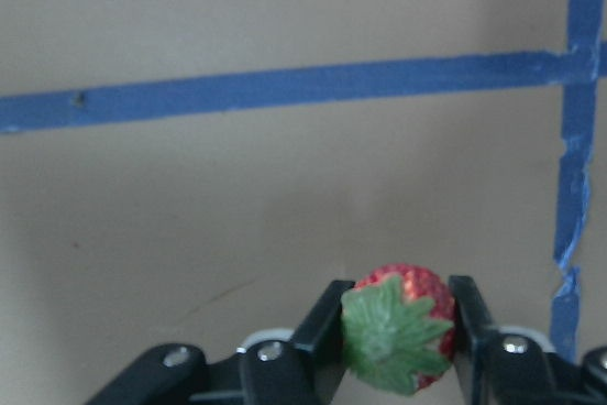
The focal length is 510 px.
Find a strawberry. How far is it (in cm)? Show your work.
Location: (399, 310)
Edge pixels: (398, 263), (398, 393)
Size in the image = 393 − 263 = 130 px
Actual size ≈ 3.3 cm
Depth = focal length × actual size / size in the image = 510 × 3.3 / 130 = 12.9 cm
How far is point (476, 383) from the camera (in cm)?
11.9
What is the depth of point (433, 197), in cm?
15.3
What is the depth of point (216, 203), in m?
0.150
